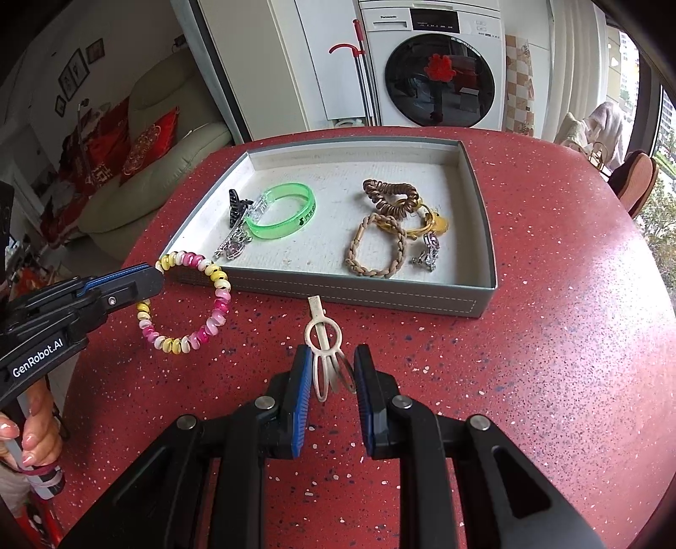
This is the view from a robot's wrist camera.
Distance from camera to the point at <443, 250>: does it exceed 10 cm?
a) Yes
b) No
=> a
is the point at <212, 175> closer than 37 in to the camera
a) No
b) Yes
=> b
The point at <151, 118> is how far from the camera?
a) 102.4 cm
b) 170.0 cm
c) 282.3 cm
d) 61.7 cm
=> a
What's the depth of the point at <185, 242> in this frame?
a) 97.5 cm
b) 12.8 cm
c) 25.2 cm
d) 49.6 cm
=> c
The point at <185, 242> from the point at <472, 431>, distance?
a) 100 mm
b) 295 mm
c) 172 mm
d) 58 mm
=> b
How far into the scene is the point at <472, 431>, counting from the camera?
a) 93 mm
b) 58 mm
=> b
